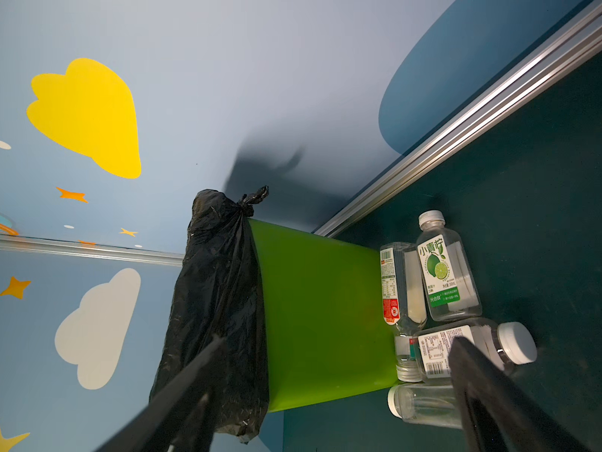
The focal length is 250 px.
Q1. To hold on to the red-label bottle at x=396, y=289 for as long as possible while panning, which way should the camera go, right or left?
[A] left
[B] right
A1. [B]

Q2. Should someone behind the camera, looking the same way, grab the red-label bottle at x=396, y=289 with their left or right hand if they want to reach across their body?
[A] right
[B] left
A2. [B]

